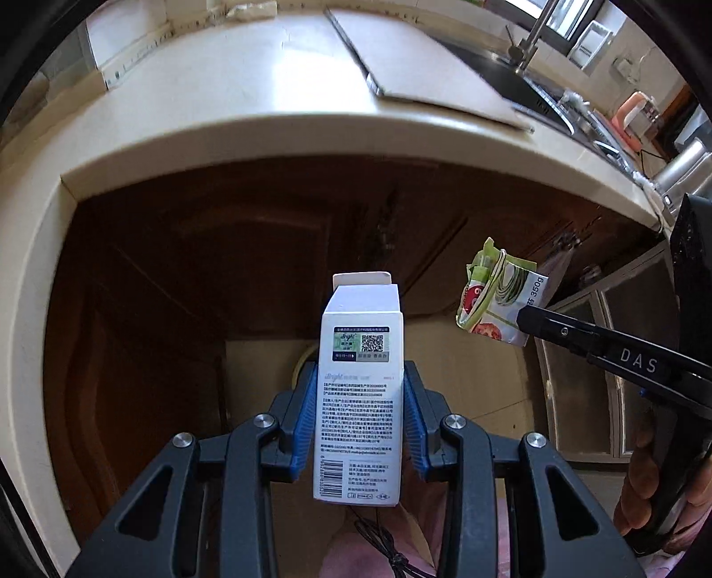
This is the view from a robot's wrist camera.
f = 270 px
Straight-line distance, the surface at column 188, row 311 to the surface at column 208, row 358: 168mm.
When the surface at column 519, row 118 and the surface at column 135, row 234 are compared by camera distance, the farther is the surface at column 135, row 234.
The camera sees the surface at column 188, row 311 at a depth of 493mm.
Comparing how far the surface at column 571, row 384 and the surface at column 548, row 320 are from the camera, the farther is the surface at column 571, row 384.
A straight line from the surface at column 571, row 384 to the surface at column 179, row 441 would be 1087mm long.
The straight-line distance between the surface at column 548, row 320 and the surface at column 135, row 234 is 395mm.
Looking at the surface at column 179, row 441 and the surface at column 208, row 358, the one further back is the surface at column 208, row 358.
